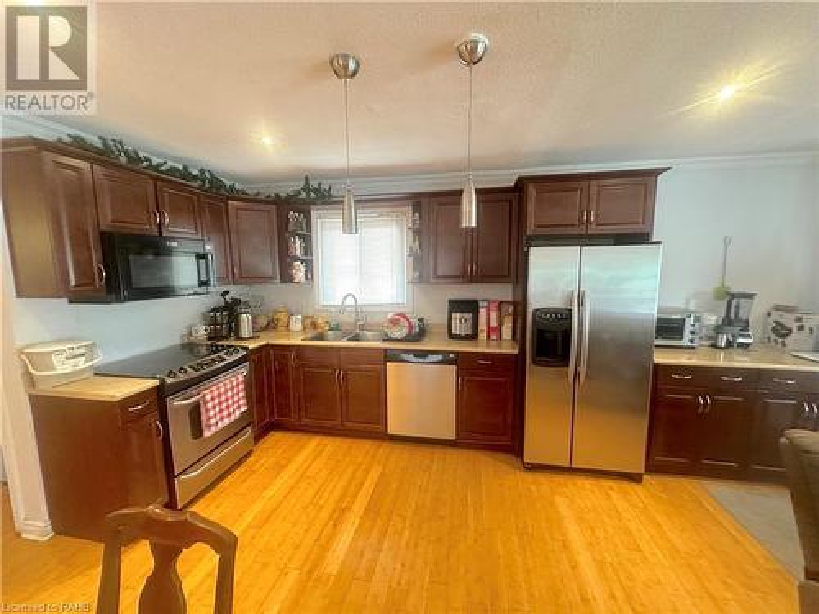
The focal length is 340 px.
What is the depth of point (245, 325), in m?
3.188
